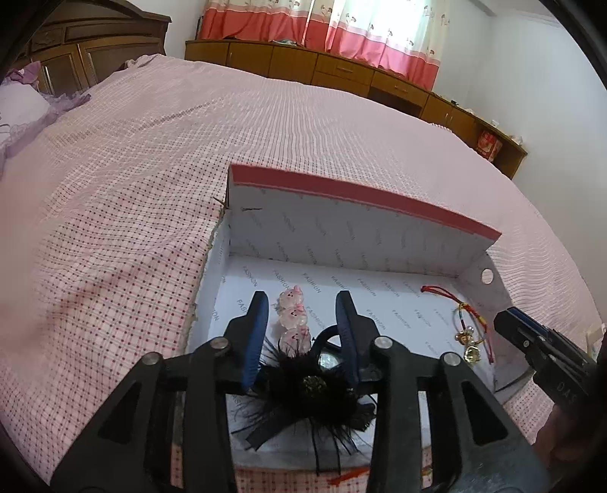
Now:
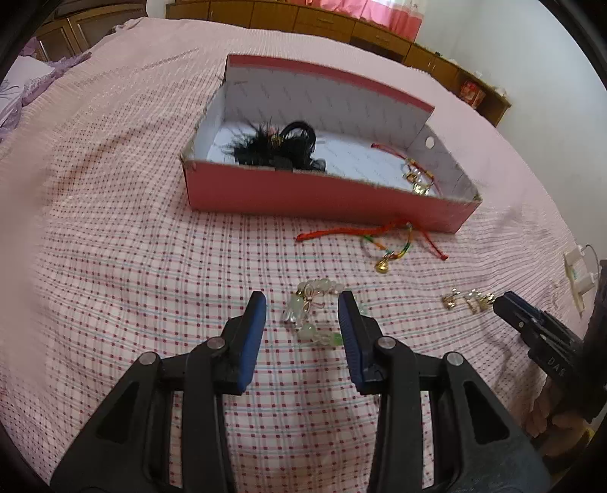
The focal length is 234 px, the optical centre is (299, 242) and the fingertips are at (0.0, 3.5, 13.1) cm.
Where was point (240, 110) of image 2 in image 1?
[252, 245]
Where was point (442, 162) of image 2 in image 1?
[499, 305]
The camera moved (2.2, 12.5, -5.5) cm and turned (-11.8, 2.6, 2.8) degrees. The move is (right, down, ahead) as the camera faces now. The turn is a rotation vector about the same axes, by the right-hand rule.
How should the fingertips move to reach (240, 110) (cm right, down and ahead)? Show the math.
Same point in image 1: (252, 245)
Lens distortion: too large to triangulate
Estimated depth ~ 24.5 cm
Right of the camera ~ -7.2 cm
Down from the camera ~ -16.0 cm
From the fingertips = (right, down, depth) - fingertips = (-7.2, -16.0, 24.5) - (0.0, 3.5, 13.1) = (-7.2, -19.5, 11.4) cm
If I closed now, would that point be between the fingertips? no
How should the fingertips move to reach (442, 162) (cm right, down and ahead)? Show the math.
Same point in image 1: (499, 305)
Lens distortion: too large to triangulate
Estimated depth ~ 25.0 cm
Right of the camera ~ 18.6 cm
Down from the camera ~ -10.4 cm
From the fingertips = (right, down, depth) - fingertips = (18.6, -10.4, 25.0) - (0.0, 3.5, 13.1) = (18.6, -13.9, 11.9) cm
If I closed now, would that point be between the fingertips? no
